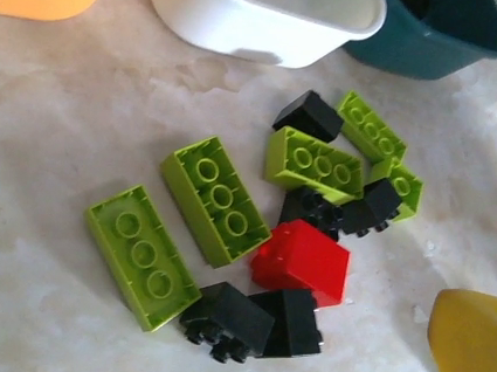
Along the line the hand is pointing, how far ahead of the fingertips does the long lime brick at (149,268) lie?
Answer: 4.1 in
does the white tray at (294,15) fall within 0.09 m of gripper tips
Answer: Nope
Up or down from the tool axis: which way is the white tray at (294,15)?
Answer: Up
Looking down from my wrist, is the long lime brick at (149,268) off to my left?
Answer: Yep
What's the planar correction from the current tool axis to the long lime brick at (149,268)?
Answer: Left by 1.0 in, down by 3.2 in
